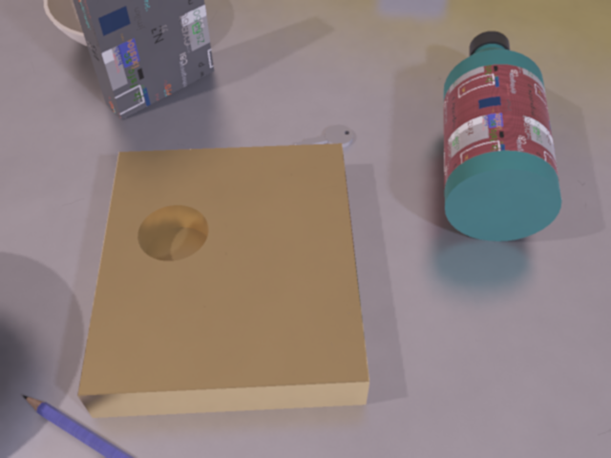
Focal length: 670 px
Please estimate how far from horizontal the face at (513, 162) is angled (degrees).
2 degrees.
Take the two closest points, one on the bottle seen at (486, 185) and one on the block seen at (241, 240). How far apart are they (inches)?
2.4 inches.
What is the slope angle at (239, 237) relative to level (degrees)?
0 degrees.
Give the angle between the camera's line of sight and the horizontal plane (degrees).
52 degrees.
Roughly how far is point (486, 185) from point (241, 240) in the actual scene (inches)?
6.0 inches.
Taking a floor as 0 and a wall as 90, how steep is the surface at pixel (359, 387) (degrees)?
90 degrees.
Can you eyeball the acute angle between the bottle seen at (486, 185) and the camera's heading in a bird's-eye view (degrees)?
7 degrees.
